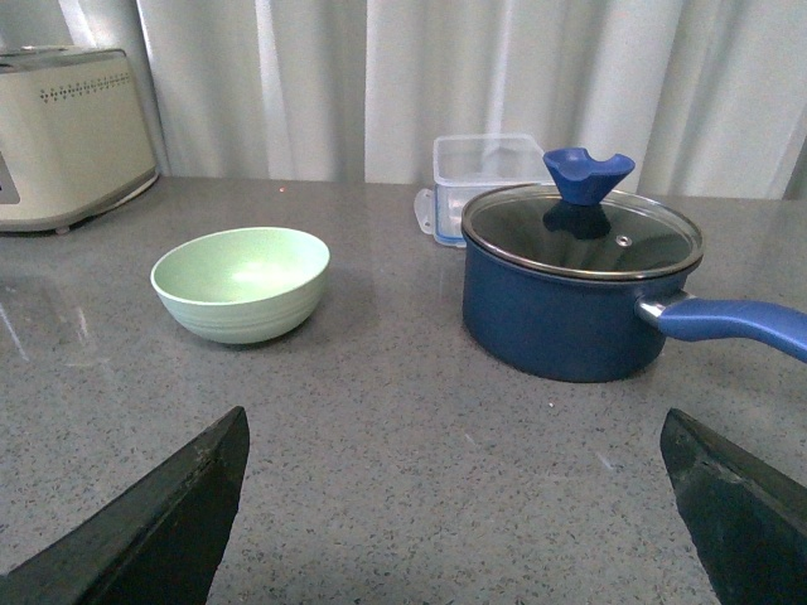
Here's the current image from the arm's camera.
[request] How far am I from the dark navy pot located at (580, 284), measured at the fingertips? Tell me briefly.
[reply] The dark navy pot is 21.9 centimetres away.
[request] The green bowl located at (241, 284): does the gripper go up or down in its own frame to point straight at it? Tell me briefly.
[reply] Move down.
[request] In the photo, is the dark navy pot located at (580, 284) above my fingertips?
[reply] Yes.
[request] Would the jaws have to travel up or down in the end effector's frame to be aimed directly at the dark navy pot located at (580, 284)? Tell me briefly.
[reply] It's down in the gripper's frame.
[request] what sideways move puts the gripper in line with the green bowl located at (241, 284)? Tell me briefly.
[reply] Should be 14.9 centimetres to the left.
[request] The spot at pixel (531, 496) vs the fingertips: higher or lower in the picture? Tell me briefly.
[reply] In the picture, the spot at pixel (531, 496) appears lower than the fingertips.
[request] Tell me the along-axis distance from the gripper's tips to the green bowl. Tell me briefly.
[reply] Still 30.8 centimetres.
